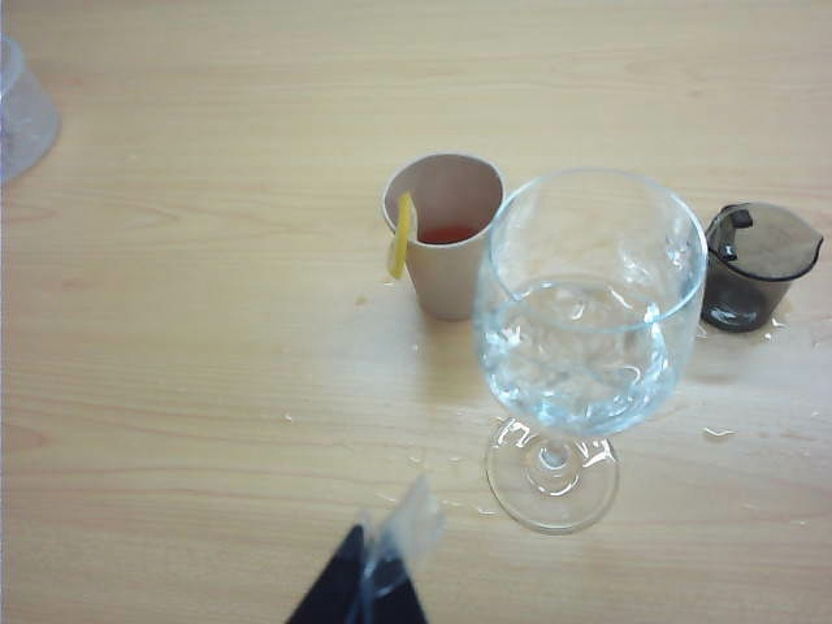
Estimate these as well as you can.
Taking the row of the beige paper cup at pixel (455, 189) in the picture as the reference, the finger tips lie below it.
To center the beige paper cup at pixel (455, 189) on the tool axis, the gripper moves 25 mm right and 34 mm down.
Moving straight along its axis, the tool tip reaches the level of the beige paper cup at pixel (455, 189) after 305 mm.
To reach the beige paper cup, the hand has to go right.
